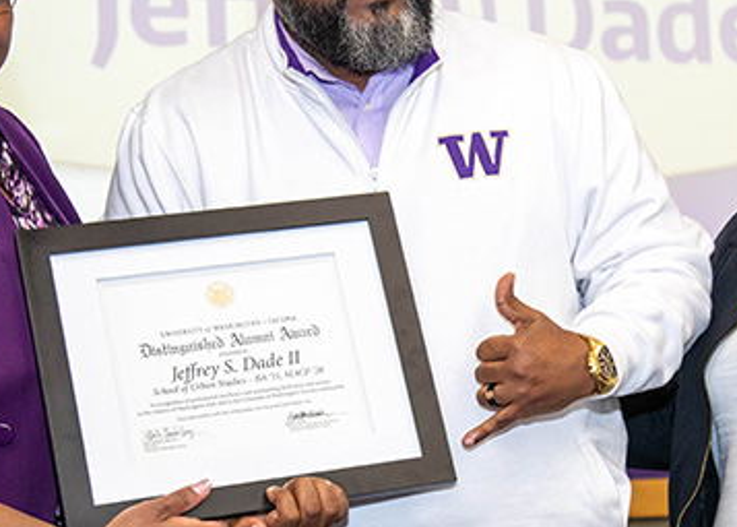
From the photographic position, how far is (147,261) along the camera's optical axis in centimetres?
192

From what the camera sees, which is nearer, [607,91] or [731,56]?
[607,91]

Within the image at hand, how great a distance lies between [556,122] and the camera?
85.4 inches

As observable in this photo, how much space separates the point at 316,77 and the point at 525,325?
55 cm

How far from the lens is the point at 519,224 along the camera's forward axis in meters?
2.10

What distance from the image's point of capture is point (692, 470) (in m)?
2.25

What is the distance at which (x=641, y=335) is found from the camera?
2.01 meters

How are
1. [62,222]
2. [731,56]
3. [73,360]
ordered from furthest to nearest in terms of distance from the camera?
[731,56] > [62,222] > [73,360]

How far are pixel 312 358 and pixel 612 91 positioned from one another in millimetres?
677

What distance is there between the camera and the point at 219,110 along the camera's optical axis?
218cm

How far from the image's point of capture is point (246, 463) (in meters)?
1.88

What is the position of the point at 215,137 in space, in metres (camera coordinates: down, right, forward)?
(-0.19, -0.23, 2.16)

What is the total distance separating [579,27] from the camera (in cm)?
328

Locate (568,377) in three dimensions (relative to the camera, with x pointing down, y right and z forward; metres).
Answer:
(0.15, 0.27, 1.92)

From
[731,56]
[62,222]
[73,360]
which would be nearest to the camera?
[73,360]

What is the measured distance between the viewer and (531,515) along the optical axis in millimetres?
2051

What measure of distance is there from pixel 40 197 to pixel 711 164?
1767 millimetres

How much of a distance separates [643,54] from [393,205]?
1.43m

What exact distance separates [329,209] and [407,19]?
14.4 inches

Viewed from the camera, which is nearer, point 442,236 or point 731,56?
point 442,236

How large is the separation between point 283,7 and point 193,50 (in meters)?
0.89

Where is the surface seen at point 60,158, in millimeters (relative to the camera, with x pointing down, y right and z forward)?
(-226, -657, 3064)
